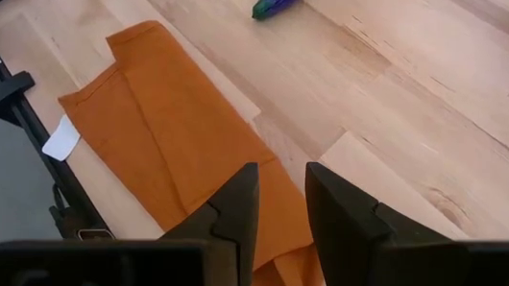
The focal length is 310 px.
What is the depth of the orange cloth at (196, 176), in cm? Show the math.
Real size ≈ 13.3 cm
Edge pixels: (152, 215), (252, 129)
Apparent size = √((252 - 152)² + (215 - 129)²) = 132 px
Distance = focal length · real size / apparent size = 310 · 13.3 / 132 = 31.2 cm
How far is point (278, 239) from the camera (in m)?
0.260
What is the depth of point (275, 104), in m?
0.341
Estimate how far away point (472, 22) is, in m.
0.346
